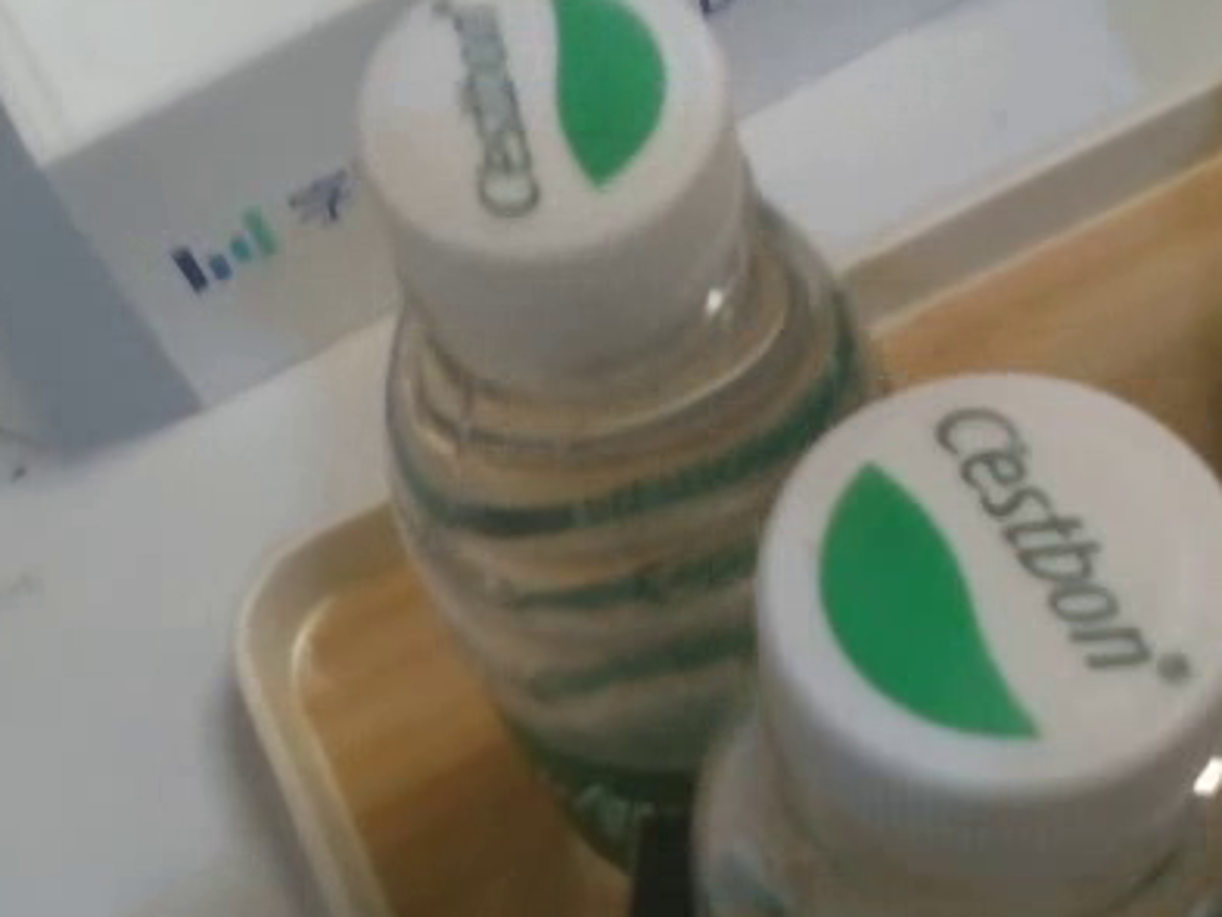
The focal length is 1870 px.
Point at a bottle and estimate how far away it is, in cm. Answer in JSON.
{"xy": [626, 346], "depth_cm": 16.1}
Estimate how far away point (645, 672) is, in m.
0.201
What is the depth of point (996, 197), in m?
0.369
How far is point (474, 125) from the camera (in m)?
0.154
